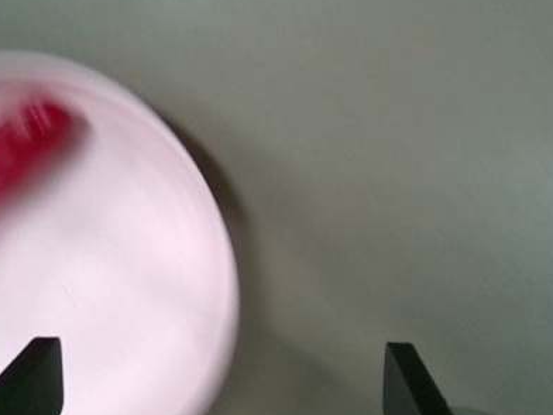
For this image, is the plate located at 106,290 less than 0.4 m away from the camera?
Yes
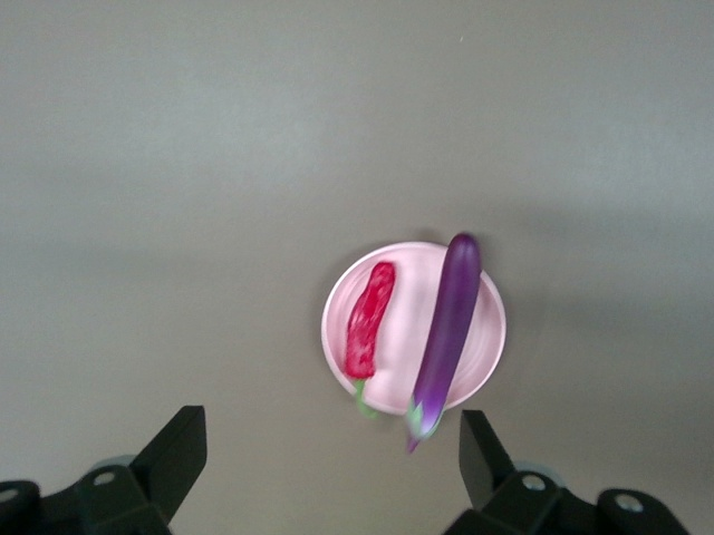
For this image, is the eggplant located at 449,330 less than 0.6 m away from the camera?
Yes
